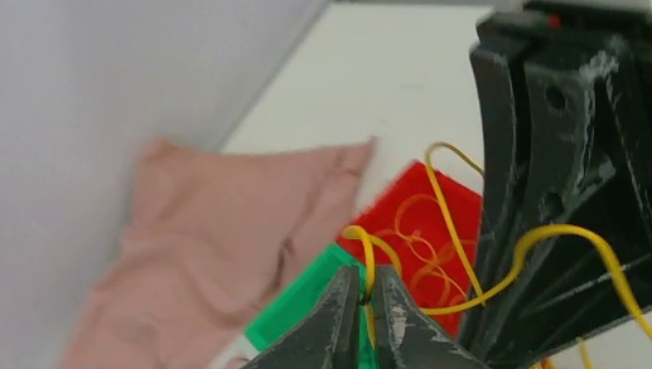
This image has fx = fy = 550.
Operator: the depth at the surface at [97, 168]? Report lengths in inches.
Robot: Measured from the camera, the surface at [97, 168] is 28.1 inches away.
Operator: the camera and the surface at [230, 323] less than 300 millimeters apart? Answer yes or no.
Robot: No
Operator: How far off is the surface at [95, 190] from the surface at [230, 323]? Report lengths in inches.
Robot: The surface at [95, 190] lies at a distance from the surface at [230, 323] of about 10.4 inches.
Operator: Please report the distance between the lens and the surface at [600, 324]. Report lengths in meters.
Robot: The surface at [600, 324] has a depth from the camera of 0.182 meters.
